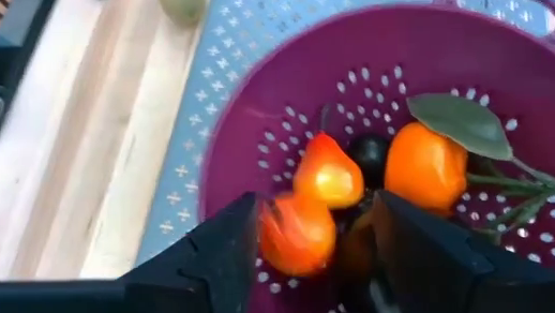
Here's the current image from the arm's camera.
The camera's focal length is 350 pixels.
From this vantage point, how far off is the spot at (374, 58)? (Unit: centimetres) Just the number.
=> 15.4
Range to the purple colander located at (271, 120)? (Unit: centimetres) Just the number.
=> 15.4
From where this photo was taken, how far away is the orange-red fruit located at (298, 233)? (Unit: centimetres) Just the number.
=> 12.4
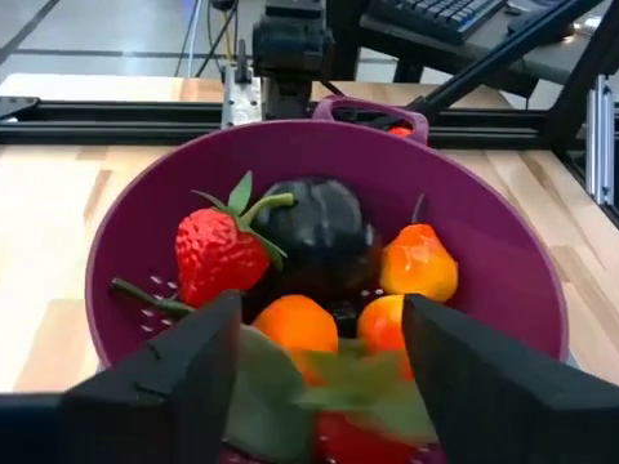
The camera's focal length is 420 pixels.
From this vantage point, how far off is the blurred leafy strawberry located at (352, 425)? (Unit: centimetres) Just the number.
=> 12.3
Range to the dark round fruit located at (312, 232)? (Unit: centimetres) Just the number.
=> 16.1
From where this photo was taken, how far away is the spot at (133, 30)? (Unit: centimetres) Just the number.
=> 285.0
